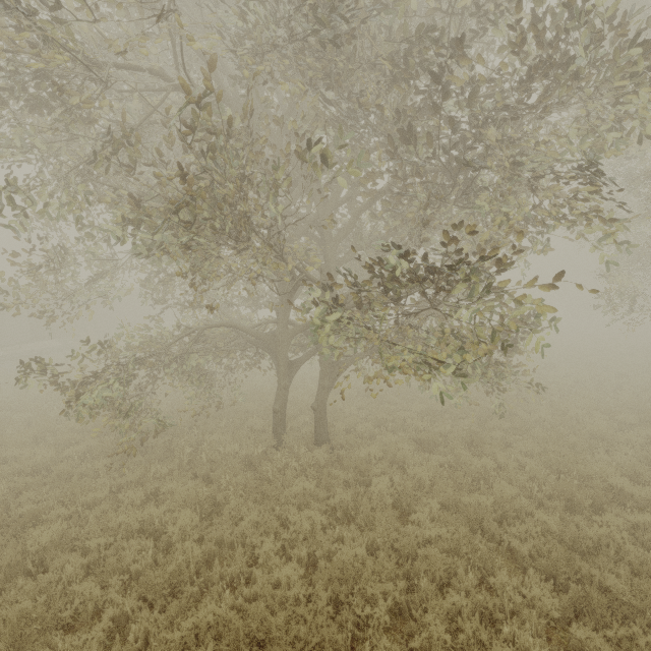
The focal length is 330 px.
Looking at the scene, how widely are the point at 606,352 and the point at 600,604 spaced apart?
23471 mm

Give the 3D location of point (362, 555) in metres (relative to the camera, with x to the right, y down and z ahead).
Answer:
(0.67, 4.16, 5.88)

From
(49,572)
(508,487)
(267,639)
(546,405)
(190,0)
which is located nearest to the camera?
(267,639)

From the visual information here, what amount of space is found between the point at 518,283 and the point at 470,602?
5533 millimetres

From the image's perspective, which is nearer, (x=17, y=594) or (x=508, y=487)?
(x=17, y=594)

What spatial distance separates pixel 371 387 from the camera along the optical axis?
15016 mm

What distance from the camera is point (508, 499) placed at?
7316mm

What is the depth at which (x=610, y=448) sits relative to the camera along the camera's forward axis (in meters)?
9.45

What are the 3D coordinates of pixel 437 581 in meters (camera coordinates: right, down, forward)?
(1.76, 4.02, 5.11)

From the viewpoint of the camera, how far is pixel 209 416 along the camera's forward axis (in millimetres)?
11180

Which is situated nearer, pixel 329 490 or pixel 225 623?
pixel 225 623

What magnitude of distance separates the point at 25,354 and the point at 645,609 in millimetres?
32992

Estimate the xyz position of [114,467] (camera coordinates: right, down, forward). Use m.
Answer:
(-5.71, 3.84, 8.81)

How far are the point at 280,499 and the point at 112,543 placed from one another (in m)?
3.33

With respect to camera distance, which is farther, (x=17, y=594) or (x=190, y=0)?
(x=190, y=0)

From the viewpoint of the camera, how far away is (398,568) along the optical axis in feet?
19.6

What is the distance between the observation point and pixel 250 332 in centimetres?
977

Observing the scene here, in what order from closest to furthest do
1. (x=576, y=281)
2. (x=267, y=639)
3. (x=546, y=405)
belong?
(x=267, y=639), (x=546, y=405), (x=576, y=281)

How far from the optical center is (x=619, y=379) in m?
15.5

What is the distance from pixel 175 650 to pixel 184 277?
536cm

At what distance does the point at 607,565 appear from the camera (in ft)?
18.7

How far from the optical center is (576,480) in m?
7.75
